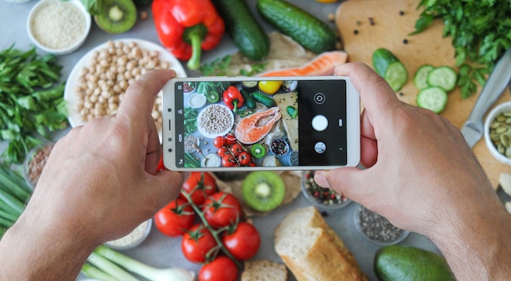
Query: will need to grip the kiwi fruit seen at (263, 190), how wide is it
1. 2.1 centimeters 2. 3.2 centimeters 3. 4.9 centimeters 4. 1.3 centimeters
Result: 3
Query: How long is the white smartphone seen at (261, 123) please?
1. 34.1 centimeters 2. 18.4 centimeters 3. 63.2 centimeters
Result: 2
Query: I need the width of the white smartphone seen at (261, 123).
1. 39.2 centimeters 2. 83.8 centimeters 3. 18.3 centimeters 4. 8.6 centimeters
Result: 4
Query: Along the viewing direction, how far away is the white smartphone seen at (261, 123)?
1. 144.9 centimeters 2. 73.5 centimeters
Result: 2
